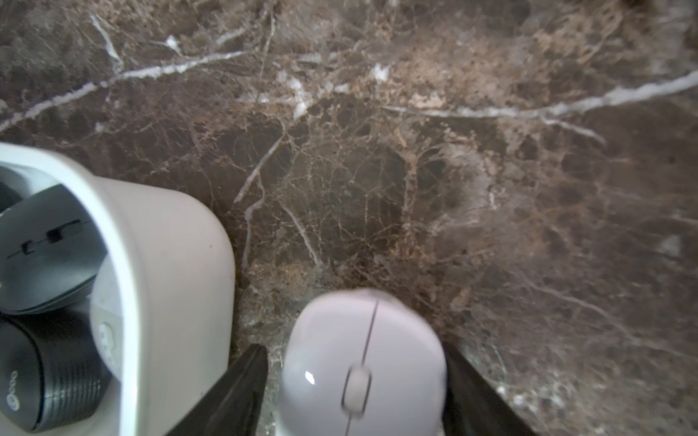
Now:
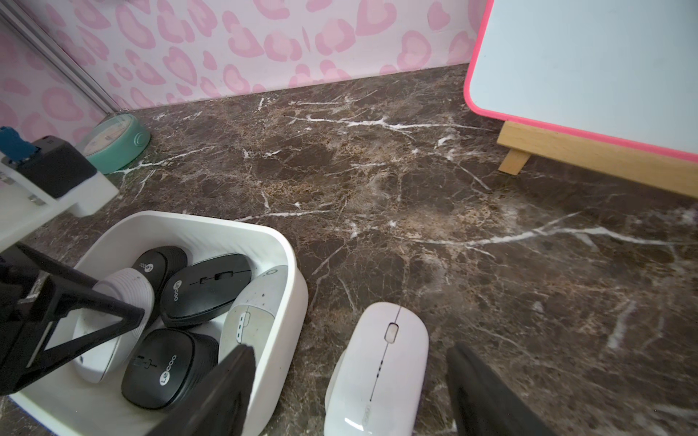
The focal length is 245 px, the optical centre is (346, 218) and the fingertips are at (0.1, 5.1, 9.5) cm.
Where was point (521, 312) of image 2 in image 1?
[632, 257]
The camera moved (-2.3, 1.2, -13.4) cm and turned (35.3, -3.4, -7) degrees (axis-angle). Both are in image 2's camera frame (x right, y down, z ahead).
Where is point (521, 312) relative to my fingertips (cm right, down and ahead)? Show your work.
In image 1: (632, 257)
Lens distortion: small
With the camera's turn undone = (632, 257) rotated by (-35.3, 3.4, 7) degrees = (805, 544)
Shift in x = 805 - 521 = 284 px
Pixels from centre = 805 - 346 = 459 px
Depth = (focal length · move right - pixels from centre · move ahead) / shift = (245 · (-2.3) - 459 · (-13.4)) / 284 = (-563.5 - (-6150.6)) / 284 = 5587.1 / 284 = 19.7 cm
Right of the camera ≈ 14.1 cm
Down from the camera ≈ 7.0 cm
Offset = (right, down, depth) - fingertips = (14.1, 7.0, 19.7) - (0.1, 5.1, 9.5) = (14.0, 1.9, 10.2) cm
Between the fingers? no
